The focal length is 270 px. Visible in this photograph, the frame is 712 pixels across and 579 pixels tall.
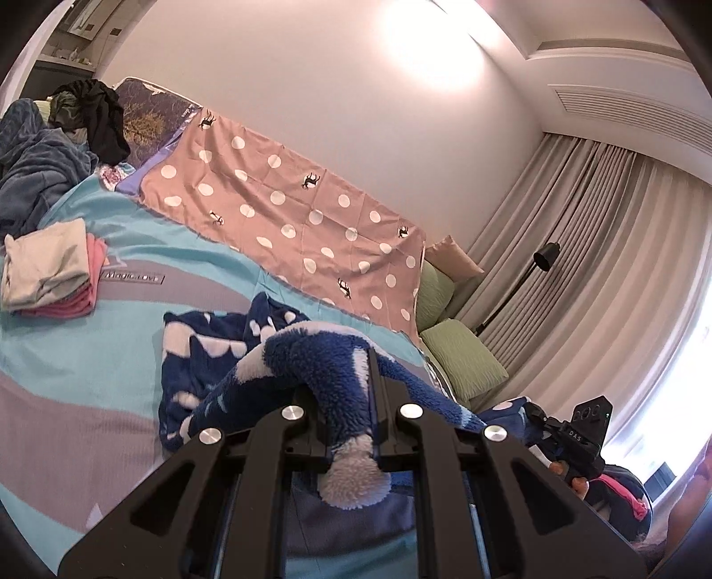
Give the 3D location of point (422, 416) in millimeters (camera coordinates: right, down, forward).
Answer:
(21, 38, 74)

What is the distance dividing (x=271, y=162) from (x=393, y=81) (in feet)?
2.796

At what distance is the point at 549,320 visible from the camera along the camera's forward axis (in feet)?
3.980

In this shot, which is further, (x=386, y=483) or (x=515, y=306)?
(x=515, y=306)

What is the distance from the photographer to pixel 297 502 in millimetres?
234

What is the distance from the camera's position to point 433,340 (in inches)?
59.76

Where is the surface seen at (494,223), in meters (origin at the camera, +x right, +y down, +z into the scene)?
(1.045, -0.487, 1.784)

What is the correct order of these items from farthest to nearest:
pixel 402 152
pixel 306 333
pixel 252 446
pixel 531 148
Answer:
pixel 531 148
pixel 402 152
pixel 306 333
pixel 252 446

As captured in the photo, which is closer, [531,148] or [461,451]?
[461,451]

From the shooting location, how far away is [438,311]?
1718mm

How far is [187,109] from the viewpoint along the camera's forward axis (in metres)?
0.874

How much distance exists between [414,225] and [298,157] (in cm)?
77.4

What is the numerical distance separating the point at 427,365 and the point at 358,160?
1.087 metres

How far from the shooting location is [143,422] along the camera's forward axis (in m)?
0.215

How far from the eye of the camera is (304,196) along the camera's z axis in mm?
1207

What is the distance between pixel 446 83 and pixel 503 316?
4.899 ft

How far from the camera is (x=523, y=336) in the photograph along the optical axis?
4.298 feet

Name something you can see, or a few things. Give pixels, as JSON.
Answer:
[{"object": "bed", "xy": [80, 379]}]
